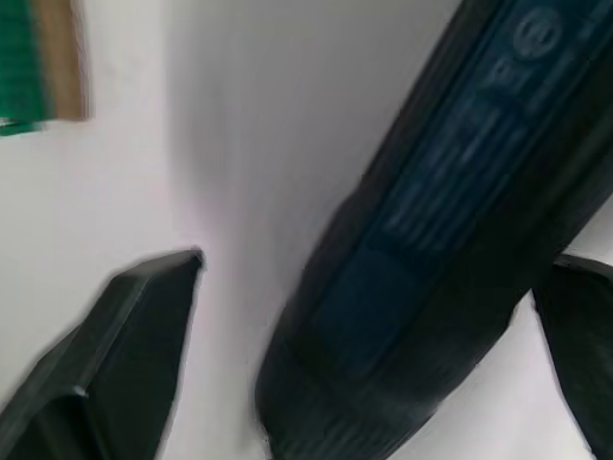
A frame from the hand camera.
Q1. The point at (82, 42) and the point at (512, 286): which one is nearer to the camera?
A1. the point at (512, 286)

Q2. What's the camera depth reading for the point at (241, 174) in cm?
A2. approx. 12.3cm

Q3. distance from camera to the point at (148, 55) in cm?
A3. approx. 12.3cm

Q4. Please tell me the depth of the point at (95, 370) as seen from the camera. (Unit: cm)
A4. approx. 6.2cm

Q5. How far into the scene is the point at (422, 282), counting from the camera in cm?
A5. approx. 7.2cm

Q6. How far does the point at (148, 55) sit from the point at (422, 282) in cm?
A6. approx. 9.5cm

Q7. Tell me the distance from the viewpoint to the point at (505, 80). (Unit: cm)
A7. approx. 6.2cm

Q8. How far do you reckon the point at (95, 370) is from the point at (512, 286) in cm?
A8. approx. 6.3cm

